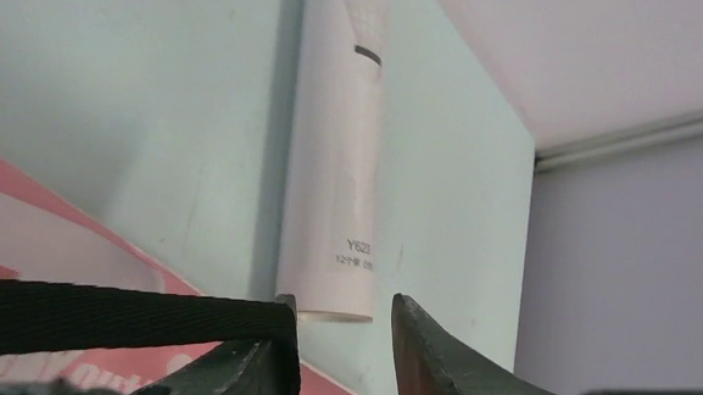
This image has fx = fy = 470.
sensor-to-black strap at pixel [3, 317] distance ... 6.8 centimeters
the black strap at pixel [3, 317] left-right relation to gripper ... left
